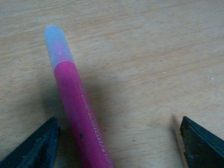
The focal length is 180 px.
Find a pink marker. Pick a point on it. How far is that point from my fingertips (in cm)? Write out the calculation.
Where the fingertips would meet: pixel (117, 123), depth: about 10.2 cm
Pink marker: pixel (82, 120), depth: about 9.9 cm
Forward = object depth - fingertip depth = 9.9 - 10.2 = -0.3 cm
Right of the fingertips: about -2.0 cm
Down from the fingertips: about -0.2 cm
Total distance = sqrt(forward^2 + right^2 + down^2) = sqrt((-0.3)^2 + (-2.0)^2 + (-0.2)^2) = 2.0 cm
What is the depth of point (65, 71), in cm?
11.4
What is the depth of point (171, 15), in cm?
16.4
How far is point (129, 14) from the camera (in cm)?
16.4
